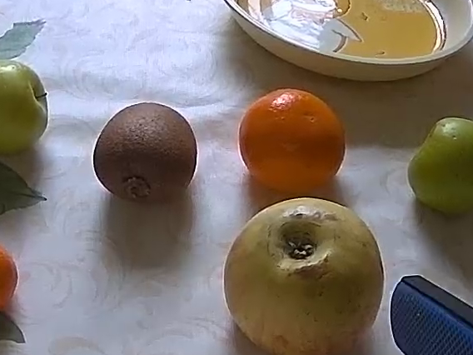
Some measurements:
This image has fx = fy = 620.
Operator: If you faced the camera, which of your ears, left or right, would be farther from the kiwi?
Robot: left
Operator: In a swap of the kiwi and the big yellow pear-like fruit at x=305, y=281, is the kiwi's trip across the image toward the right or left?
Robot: right
